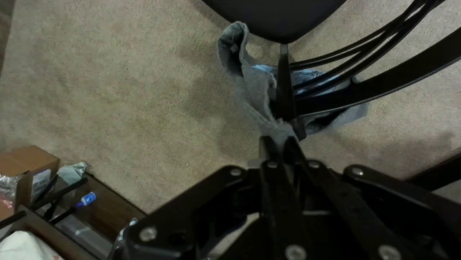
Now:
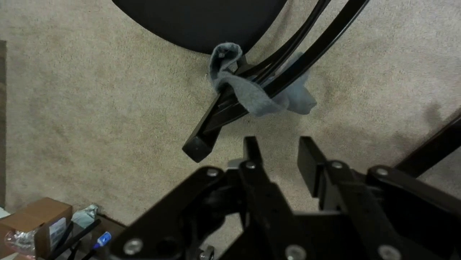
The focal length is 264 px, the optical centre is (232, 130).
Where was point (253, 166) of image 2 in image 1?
on the gripper
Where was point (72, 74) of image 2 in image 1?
[88, 23]
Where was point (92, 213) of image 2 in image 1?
[81, 170]
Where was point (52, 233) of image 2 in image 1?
[35, 183]
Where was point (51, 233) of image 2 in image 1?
[34, 182]
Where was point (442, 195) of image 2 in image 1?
on the gripper
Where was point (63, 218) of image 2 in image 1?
[48, 169]
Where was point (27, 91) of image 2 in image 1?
[34, 30]
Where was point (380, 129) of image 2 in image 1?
[390, 145]
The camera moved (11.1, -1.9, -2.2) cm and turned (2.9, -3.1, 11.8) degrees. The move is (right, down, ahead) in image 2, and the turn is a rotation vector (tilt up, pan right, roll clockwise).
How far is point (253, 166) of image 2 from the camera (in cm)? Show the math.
In image 1: it moves with the camera, so can't triangulate
Depth ≈ 12.7 cm
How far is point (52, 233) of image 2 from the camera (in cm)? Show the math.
In image 1: (35, 183)
Lens distortion: small
Without the rotation = (35, 183) rotated by (-2.9, 3.1, -11.8) degrees = (69, 232)
Parallax in x = 69 - 52 = 17 px
Pixels from centre = 69 - 232 = -163 px
Depth = (focal length × move right - pixels from centre × move ahead) / parallax = (264 × 11.1 - (-163) × (-2.2)) / 17 = (2930.4 - 358.6) / 17 = 2571.8 / 17 = 151.3 cm
